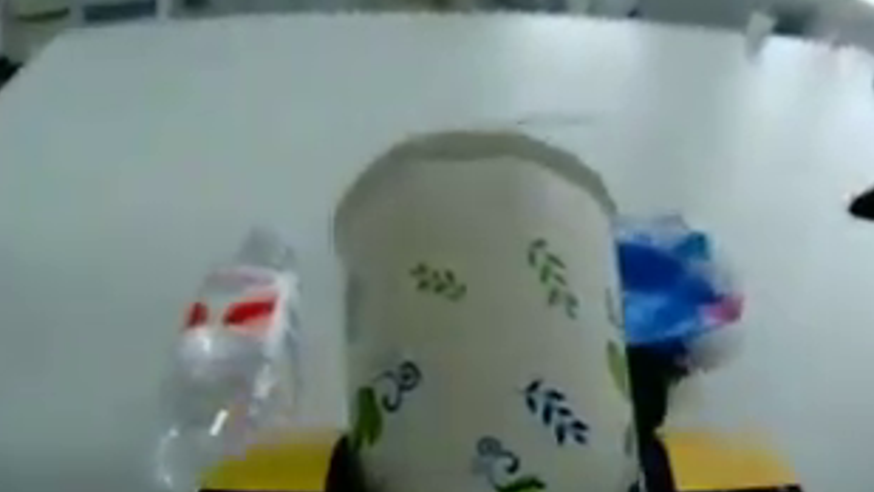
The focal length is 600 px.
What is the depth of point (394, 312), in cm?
9.5
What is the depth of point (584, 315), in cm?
9.7
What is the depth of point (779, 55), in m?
1.325
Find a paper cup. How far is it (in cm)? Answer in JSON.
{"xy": [473, 238], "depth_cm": 9.7}
